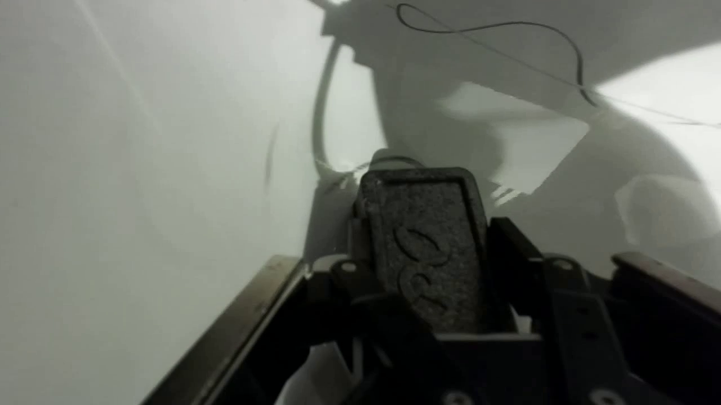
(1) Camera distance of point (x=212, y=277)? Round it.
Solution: 22 centimetres.
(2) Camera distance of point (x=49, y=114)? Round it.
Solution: 24 centimetres.
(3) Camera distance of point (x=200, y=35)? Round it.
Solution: 26 centimetres.
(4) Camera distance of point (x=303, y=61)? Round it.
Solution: 26 centimetres.
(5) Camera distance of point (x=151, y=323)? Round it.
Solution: 22 centimetres.
